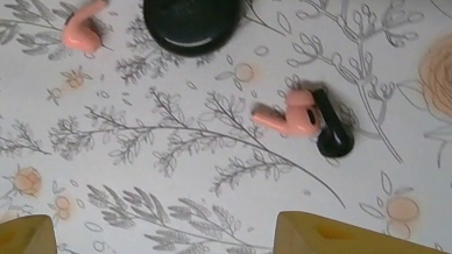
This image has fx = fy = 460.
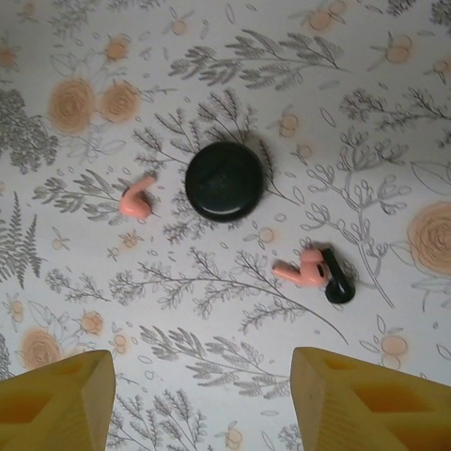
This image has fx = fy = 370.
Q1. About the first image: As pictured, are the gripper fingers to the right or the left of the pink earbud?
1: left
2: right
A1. 2

